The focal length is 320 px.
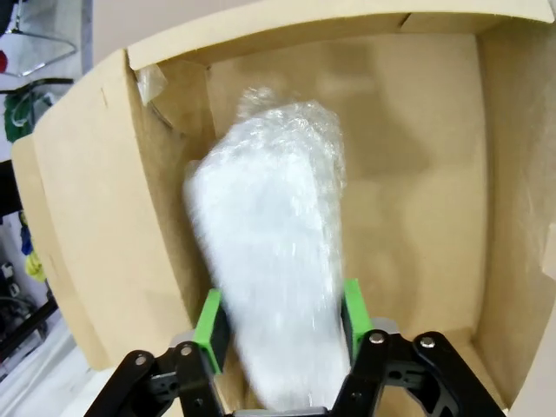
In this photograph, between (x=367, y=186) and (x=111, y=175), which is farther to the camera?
(x=367, y=186)

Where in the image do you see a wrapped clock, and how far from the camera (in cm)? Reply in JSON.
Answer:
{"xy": [270, 260], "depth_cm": 12.4}

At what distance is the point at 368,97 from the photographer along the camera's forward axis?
0.178 metres

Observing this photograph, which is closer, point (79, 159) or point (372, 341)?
point (372, 341)

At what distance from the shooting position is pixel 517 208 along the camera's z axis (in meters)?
0.150

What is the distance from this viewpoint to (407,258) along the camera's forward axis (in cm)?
20.7

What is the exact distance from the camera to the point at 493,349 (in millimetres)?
181

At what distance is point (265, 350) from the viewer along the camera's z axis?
5.51 inches

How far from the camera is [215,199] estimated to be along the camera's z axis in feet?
0.402

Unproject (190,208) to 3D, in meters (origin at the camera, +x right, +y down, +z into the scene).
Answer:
(-0.040, -0.002, 0.136)

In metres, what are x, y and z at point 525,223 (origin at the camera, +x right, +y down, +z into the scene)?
(0.139, 0.006, 0.142)

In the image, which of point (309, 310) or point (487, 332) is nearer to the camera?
point (309, 310)

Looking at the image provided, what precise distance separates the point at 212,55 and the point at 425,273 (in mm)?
197

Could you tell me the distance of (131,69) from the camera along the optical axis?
112 mm

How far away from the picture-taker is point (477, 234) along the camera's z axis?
0.194 metres

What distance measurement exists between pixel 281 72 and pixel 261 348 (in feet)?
0.512

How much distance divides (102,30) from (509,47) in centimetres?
27.4

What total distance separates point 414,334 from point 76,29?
62.40 inches

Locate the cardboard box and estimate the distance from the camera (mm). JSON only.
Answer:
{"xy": [434, 155], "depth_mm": 183}
